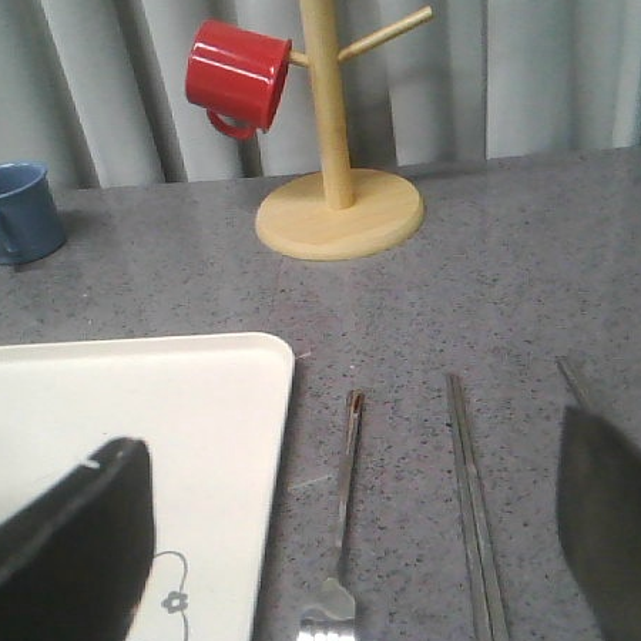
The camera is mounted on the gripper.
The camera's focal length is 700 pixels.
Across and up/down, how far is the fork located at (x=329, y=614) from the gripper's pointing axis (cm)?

1.1 cm left and 17.7 cm down.

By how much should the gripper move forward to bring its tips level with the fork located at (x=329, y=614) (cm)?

14.9 cm.

